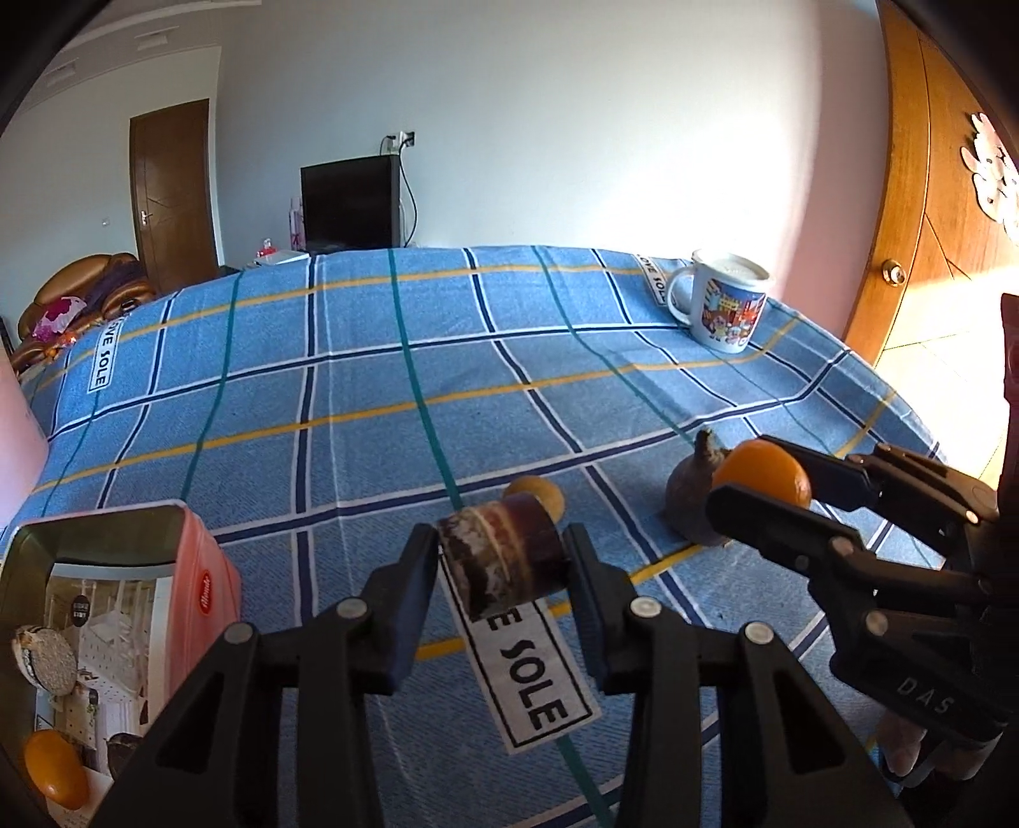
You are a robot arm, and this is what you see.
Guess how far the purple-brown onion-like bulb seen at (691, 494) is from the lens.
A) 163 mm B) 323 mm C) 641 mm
A
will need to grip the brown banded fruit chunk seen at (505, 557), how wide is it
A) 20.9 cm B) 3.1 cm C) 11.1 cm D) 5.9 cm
B
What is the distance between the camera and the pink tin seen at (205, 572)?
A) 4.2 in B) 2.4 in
A
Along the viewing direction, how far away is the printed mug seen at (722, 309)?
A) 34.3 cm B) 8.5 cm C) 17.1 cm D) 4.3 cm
A
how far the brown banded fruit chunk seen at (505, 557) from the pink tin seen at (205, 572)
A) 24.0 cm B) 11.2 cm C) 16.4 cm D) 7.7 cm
B
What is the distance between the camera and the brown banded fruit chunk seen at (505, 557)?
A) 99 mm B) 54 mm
A
